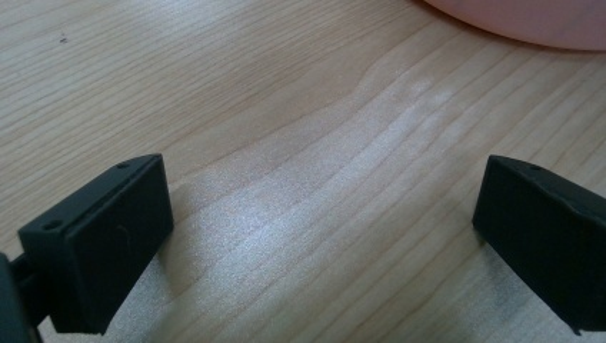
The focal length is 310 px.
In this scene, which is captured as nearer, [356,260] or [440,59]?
[356,260]

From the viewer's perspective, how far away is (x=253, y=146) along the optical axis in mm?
109

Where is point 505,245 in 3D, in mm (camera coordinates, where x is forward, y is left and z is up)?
(78, -51, -19)

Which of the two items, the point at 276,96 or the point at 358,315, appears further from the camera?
the point at 276,96

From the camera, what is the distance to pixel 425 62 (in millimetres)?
125

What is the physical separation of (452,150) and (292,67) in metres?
0.068

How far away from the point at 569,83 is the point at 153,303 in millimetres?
169

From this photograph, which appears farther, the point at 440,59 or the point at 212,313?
the point at 440,59

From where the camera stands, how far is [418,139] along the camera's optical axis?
111 mm

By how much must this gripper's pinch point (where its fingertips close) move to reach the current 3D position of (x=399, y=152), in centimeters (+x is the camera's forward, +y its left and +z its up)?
(0.2, -2.9, 0.2)

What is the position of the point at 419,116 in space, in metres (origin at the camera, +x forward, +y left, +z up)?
(0.115, -0.043, 0.021)

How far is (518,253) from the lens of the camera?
0.245ft

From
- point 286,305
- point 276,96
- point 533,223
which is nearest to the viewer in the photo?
point 533,223

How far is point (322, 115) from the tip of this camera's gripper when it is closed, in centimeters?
1.8

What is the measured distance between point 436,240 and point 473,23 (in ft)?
0.317

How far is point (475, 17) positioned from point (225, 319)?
0.492ft

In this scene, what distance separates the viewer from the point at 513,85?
122 mm

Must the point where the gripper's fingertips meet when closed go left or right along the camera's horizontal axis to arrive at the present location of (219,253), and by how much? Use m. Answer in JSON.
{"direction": "left", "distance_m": 0.030}

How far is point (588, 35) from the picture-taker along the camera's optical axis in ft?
0.425

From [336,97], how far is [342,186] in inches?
1.40

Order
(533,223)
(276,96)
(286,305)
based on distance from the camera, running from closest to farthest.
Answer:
(533,223), (286,305), (276,96)

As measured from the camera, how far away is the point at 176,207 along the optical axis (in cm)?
10.0

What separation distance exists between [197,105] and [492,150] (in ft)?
0.356

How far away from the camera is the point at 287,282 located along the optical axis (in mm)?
92

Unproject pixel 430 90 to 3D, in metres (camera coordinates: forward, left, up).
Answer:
(0.120, -0.049, 0.031)

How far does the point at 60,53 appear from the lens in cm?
12.3

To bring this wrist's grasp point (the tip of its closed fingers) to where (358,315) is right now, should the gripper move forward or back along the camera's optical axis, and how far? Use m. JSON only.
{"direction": "back", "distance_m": 0.019}
